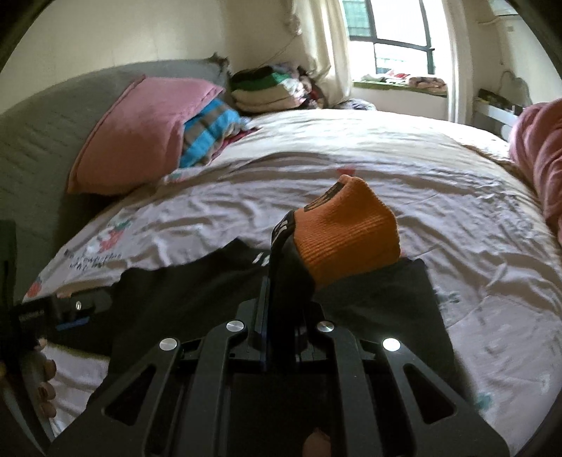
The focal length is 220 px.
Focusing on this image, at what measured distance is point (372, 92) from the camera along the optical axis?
1984 millimetres

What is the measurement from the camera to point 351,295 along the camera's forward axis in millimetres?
238

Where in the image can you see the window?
(390, 35)

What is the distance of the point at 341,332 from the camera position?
6.8 cm

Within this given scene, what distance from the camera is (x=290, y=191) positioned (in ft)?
1.488

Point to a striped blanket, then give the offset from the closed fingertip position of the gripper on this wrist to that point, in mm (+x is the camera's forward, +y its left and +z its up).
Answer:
(207, 134), offset (530, 245, 369)

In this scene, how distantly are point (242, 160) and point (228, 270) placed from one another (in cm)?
36.6

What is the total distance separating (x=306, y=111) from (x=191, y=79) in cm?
84.8

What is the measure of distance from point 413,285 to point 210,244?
1.035 ft

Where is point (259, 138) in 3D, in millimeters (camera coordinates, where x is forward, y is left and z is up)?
(884, 86, 405)

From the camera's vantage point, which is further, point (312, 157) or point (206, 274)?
point (312, 157)

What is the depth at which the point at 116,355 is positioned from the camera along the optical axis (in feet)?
0.573

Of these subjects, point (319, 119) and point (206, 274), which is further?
point (319, 119)

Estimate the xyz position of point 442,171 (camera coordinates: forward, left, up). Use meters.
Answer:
(0.447, -0.447, 0.162)

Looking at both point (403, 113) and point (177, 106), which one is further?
point (403, 113)

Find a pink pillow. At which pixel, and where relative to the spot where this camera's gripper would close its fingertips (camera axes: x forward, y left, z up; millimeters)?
(141, 137), offset (366, 406, 311)

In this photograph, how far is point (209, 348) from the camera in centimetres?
6.0

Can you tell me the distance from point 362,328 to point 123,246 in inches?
18.77

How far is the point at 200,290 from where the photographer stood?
0.898ft

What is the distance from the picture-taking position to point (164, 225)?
0.418 m
